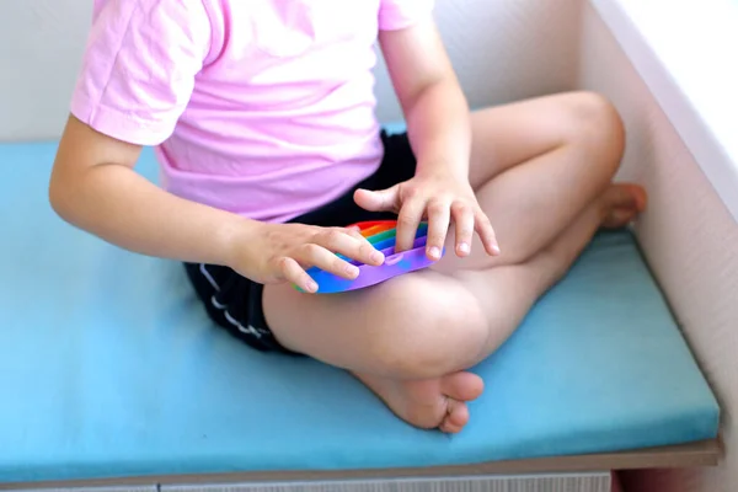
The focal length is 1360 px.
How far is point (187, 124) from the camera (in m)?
1.233
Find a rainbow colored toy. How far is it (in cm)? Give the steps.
Location: (384, 271)
Edges: (298, 289), (426, 238)
Size in the image = √((426 - 298)² + (289 - 238)²) = 138 px
Actual size ≈ 11.3 cm
Depth = focal length · actual size / size in the image = 1360 · 11.3 / 138 = 111.4 cm
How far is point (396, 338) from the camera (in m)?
1.127
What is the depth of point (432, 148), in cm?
125.6
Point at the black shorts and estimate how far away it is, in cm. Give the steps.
Location: (246, 293)
Edges: (214, 320), (411, 150)
Size in the image = √((411 - 214)² + (320 - 150)²) = 260 px
Actual size ≈ 24.0 cm
Depth = focal length · actual size / size in the image = 1360 · 24.0 / 260 = 125.5 cm
